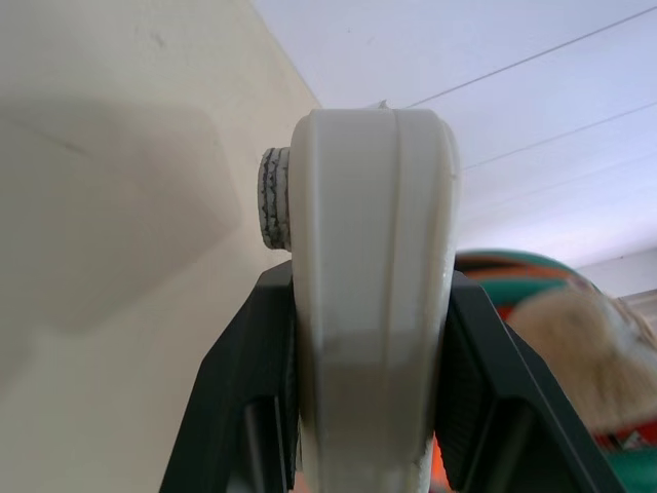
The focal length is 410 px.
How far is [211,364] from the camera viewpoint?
61mm

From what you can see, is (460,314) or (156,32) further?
(156,32)

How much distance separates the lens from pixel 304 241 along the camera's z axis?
0.212 ft

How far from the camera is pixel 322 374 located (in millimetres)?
68

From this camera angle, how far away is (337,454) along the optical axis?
75 mm

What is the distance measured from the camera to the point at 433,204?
63mm

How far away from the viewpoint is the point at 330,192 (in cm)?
6.4

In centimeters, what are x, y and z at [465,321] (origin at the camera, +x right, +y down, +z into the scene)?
(2.2, 1.2, 6.5)

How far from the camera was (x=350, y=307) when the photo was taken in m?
0.064

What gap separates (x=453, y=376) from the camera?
65 millimetres

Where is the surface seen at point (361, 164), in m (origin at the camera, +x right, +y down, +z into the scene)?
(0.005, -0.013, 0.064)

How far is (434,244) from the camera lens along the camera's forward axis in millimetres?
64

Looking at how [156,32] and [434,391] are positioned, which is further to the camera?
[156,32]

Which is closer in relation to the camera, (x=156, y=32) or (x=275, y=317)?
(x=275, y=317)

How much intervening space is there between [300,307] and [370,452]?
0.102ft

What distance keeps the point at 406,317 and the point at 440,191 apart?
0.068 ft

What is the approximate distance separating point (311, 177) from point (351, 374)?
33mm

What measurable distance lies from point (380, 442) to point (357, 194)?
1.77 inches

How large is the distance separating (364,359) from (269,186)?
1.40 inches

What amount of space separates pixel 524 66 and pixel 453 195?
548 mm

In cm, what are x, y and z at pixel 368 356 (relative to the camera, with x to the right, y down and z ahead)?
(0.6, 1.8, 6.6)
